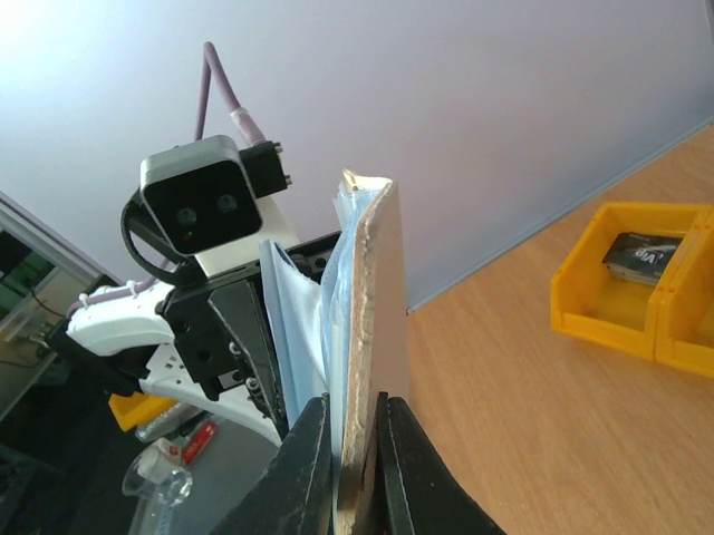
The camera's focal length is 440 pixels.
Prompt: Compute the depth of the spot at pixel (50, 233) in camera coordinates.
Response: 69.1 centimeters

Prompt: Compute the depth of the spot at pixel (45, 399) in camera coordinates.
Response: 421.3 centimeters

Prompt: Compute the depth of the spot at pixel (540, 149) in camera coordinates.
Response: 71.1 centimeters

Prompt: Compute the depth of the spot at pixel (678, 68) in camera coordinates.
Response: 66.6 centimeters

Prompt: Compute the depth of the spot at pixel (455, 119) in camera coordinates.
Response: 66.9 centimeters

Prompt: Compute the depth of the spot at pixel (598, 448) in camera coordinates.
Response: 45.2 centimeters

